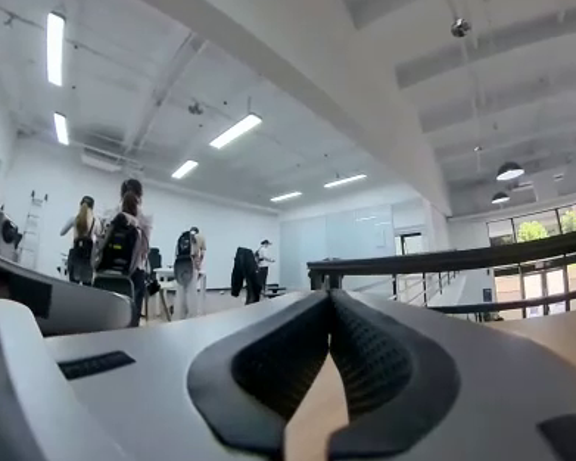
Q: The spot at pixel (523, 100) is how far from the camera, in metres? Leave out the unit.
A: 2.378
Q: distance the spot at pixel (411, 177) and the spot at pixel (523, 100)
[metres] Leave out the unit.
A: 3.165
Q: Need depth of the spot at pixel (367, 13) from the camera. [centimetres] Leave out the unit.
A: 174.9
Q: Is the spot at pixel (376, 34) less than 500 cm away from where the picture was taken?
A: Yes.
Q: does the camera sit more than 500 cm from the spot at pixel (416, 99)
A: No.
